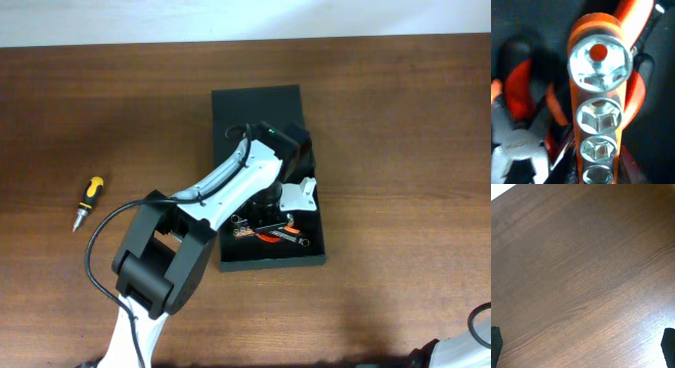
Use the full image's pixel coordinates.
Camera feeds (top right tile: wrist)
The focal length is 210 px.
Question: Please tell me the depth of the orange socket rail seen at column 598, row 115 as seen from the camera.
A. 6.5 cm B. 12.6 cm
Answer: A. 6.5 cm

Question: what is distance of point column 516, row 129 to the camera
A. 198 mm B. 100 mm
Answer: B. 100 mm

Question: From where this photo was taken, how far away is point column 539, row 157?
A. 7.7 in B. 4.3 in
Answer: B. 4.3 in

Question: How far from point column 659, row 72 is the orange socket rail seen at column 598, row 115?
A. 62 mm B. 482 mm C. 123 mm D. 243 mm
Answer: A. 62 mm

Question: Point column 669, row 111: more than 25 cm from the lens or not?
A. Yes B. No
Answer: B. No

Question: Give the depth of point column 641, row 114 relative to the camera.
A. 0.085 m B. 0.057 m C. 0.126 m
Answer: C. 0.126 m

